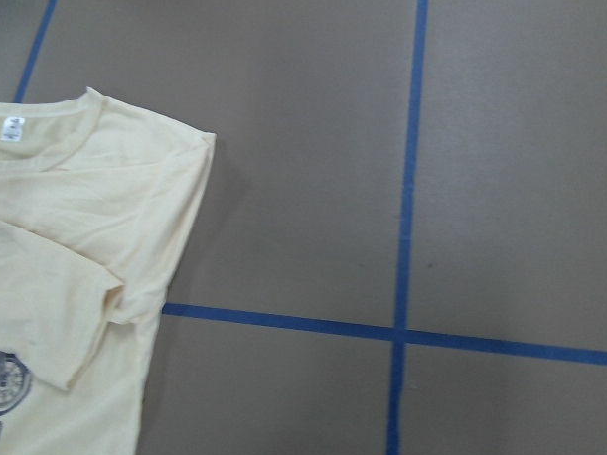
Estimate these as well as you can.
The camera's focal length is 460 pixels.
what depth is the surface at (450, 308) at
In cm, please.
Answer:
35.3 cm
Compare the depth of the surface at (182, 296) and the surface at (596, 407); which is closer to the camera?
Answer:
The surface at (596, 407)
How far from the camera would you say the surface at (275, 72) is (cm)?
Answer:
44.2 cm
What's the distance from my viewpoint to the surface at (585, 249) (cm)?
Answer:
35.2 cm
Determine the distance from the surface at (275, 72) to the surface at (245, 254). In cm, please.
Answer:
18.1 cm
